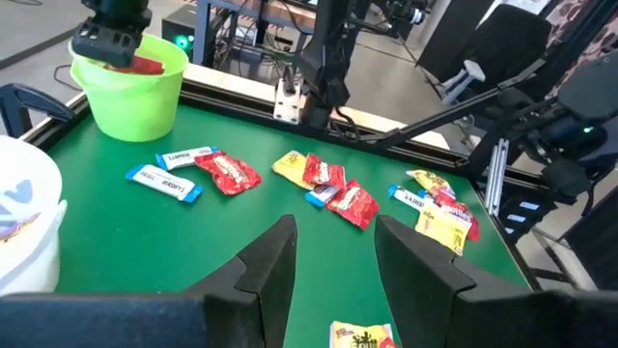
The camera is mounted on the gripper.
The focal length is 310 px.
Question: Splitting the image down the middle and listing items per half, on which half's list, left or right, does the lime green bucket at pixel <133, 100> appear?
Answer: left

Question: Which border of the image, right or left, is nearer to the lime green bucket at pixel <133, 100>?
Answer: left

